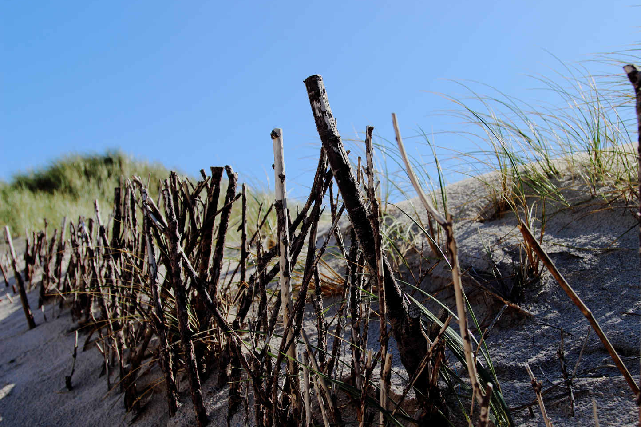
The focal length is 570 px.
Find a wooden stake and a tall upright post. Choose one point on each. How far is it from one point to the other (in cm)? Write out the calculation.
Wooden stake: at (458, 295), depth ~ 83.3 cm
Tall upright post: at (282, 247), depth ~ 121.9 cm
Gap across the image ~ 31.7 cm
Depth gap = 121.9 - 83.3 = 38.6 cm
Total distance = sqrt(gap across the image**2 + depth gap**2) = sqrt(31.7**2 + 38.6**2) = 49.9 cm
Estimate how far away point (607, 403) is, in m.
1.233
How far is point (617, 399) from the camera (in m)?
1.235
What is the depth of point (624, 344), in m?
1.426
